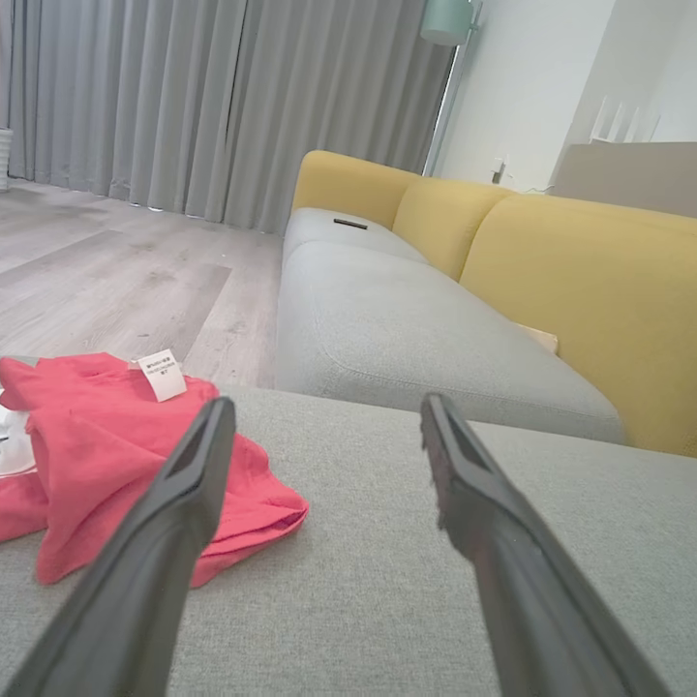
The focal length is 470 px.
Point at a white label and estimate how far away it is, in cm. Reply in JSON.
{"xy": [158, 366], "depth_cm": 33.8}
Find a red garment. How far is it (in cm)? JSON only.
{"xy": [106, 432], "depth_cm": 26.0}
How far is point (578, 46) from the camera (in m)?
1.79
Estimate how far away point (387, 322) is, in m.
0.86
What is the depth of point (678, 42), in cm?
164.7
